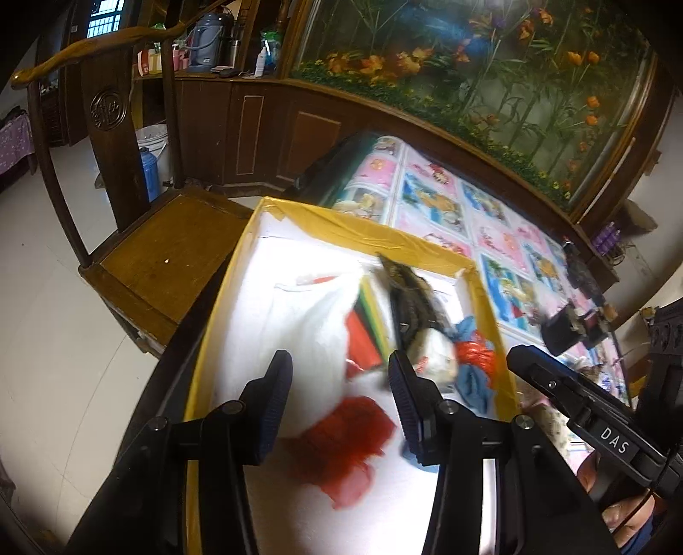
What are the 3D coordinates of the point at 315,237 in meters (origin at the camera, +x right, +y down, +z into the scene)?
(-0.023, -0.047, 0.241)

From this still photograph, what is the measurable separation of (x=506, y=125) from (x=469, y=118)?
21.1 cm

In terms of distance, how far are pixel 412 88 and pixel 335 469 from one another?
1.411m

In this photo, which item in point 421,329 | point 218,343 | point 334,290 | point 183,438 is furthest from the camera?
point 334,290

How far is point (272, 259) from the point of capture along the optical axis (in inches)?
8.80

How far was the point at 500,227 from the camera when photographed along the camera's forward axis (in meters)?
0.475

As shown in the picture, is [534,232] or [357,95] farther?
[357,95]

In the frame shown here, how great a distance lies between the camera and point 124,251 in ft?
1.565

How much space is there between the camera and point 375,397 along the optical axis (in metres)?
0.163

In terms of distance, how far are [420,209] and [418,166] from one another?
189mm

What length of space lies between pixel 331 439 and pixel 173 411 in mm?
110

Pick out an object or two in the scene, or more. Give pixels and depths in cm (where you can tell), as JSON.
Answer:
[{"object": "wooden chair", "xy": [162, 264], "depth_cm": 49.8}, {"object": "yellow-rimmed box", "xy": [363, 230], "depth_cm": 24.0}, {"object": "red plastic bag", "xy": [342, 444], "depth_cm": 13.6}, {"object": "white plastic bag", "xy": [314, 329]}]

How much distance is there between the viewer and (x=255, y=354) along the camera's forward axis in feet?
0.563

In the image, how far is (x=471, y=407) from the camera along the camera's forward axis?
7.12 inches

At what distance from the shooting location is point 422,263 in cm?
26.7

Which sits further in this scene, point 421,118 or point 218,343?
point 421,118

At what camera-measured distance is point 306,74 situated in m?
0.995

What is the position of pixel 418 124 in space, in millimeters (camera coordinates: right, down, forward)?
(365, -765, 1022)
